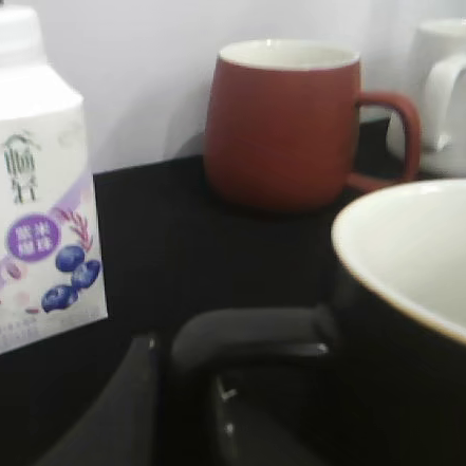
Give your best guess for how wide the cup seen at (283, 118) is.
About 0.113 m.
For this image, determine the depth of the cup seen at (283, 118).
About 0.275 m.
